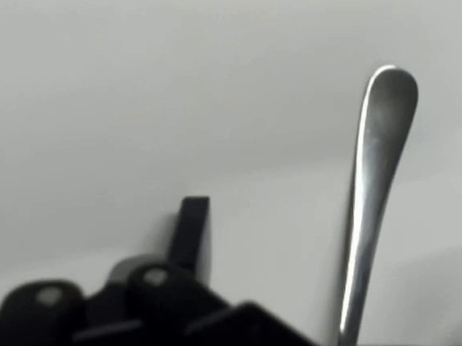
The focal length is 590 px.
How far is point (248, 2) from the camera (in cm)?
18.0
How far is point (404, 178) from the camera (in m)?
0.192
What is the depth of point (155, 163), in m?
0.165
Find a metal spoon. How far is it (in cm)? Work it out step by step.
Location: (379, 159)
Endpoints: (341, 294), (398, 68)
Span in the image = sqrt((398 - 341)^2 + (294 - 68)^2) = 233 px
Actual span: about 7.6 cm
Distance from the camera = focal length * actual span / span in the image = 590 * 7.6 / 233 = 19.2 cm
